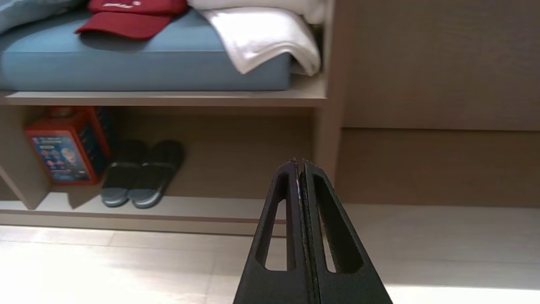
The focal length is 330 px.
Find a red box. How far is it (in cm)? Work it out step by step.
Location: (60, 133)
Edges: (53, 116), (87, 184)
Apparent size = √((87 - 53)² + (184 - 116)²) = 76 px
Real size ≈ 20.8 cm
Depth = focal length · real size / apparent size = 330 · 20.8 / 76 = 90.3 cm
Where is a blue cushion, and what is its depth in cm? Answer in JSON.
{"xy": [42, 59], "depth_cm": 63.8}
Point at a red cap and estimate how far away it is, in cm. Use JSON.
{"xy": [134, 19], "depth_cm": 62.8}
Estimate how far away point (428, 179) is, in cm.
105.5
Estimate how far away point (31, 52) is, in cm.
63.5
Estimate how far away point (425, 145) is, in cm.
116.9
